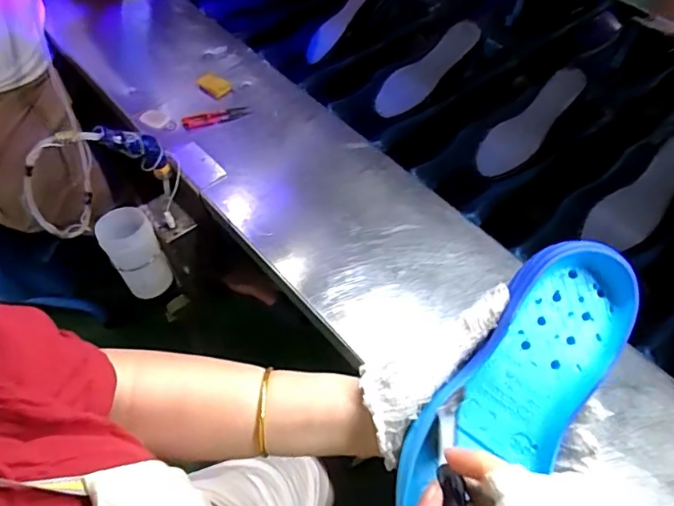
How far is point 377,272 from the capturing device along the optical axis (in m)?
0.658

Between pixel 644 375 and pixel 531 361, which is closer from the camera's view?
pixel 531 361

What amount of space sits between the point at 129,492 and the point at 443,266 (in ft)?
1.580

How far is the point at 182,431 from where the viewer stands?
363 mm

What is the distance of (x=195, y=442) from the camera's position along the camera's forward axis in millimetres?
365

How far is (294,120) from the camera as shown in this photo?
0.831 meters

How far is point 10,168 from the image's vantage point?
100.7 centimetres

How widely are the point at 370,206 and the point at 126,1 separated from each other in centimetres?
69.5

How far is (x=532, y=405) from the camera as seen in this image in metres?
0.346

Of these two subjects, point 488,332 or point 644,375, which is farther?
point 644,375

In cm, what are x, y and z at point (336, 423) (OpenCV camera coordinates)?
(0.0, 11.3, 35.6)

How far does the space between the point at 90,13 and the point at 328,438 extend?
0.986 meters

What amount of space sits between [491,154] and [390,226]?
25.1 cm

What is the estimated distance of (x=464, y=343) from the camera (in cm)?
35.0

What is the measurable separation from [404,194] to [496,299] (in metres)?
0.400

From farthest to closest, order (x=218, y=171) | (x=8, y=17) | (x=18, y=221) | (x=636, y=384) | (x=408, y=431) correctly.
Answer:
(x=18, y=221), (x=8, y=17), (x=218, y=171), (x=636, y=384), (x=408, y=431)

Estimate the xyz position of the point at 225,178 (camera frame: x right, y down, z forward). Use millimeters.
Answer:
(-159, -106, 766)

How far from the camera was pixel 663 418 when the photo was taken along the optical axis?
21.78 inches

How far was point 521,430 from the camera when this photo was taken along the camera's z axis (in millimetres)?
345

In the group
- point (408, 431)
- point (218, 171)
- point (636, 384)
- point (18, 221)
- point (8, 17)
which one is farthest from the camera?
point (18, 221)

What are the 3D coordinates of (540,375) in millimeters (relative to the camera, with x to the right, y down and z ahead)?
(132, 79, 349)

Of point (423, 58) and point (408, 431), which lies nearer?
point (408, 431)

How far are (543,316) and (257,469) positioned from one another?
1.525ft
